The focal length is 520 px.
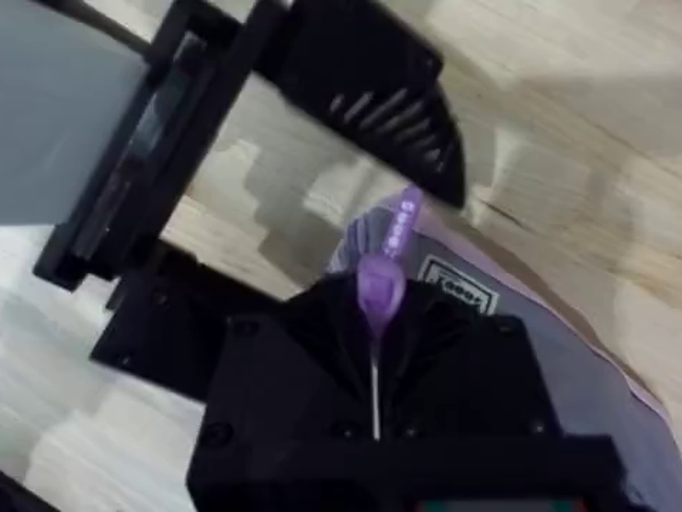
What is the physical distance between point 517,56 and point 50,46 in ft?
0.76

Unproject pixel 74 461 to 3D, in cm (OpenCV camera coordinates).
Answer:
(-20.6, 16.0, 41.9)

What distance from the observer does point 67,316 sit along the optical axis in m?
0.39

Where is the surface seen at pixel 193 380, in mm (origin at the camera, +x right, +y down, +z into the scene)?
(-55, 47, 202)

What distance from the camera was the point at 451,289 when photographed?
0.742ft

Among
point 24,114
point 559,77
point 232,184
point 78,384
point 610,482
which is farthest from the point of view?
point 78,384

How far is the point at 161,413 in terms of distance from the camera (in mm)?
388

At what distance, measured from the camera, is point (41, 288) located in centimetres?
39.3

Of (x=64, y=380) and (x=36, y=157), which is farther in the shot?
(x=64, y=380)

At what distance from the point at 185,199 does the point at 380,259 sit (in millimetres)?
202

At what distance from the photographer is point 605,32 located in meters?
0.26

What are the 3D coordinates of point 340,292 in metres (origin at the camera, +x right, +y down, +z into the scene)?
(0.000, 0.013, 0.185)

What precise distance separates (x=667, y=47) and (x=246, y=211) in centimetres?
25.5

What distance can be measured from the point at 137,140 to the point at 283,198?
170 millimetres

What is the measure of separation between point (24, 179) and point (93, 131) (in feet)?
0.07

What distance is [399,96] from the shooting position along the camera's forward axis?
171 millimetres

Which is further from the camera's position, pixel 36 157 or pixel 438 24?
pixel 438 24

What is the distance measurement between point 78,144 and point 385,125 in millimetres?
93

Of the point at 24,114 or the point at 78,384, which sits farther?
the point at 78,384

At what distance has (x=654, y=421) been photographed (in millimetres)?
262

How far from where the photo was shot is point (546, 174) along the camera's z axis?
0.934 ft

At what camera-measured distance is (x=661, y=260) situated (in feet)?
0.91

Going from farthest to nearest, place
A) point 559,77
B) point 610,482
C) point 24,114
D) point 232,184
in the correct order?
point 232,184 > point 559,77 > point 24,114 > point 610,482
